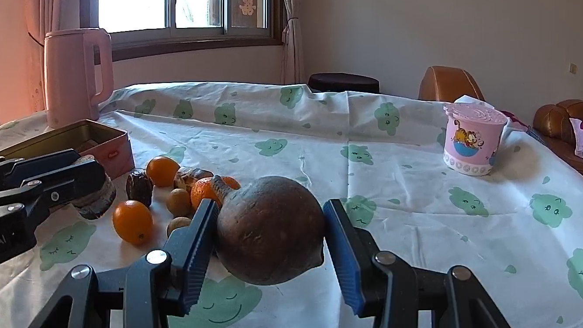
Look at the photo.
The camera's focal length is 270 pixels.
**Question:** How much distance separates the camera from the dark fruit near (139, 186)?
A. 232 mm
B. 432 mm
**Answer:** A. 232 mm

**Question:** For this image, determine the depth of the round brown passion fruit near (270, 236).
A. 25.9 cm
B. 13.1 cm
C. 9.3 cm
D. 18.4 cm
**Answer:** C. 9.3 cm

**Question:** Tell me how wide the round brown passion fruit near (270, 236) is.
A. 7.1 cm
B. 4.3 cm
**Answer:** B. 4.3 cm

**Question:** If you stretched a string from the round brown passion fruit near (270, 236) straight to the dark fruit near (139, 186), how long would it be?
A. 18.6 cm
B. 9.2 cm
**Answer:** A. 18.6 cm

